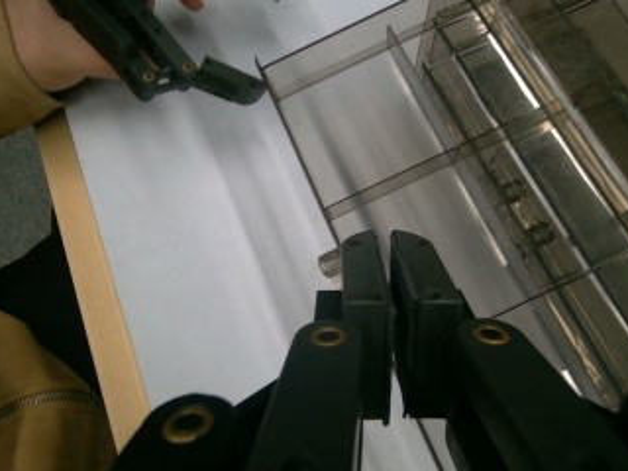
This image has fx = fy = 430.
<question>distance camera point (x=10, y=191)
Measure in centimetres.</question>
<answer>106.3 centimetres</answer>
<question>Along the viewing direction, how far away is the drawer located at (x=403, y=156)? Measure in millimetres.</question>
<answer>275 millimetres</answer>
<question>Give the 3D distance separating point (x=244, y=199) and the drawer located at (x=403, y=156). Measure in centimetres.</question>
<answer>10.7 centimetres</answer>
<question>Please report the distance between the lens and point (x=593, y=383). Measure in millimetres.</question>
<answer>208 millimetres</answer>
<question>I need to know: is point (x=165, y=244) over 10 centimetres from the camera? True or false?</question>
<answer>True</answer>
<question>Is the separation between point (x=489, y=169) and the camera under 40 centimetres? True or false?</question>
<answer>True</answer>
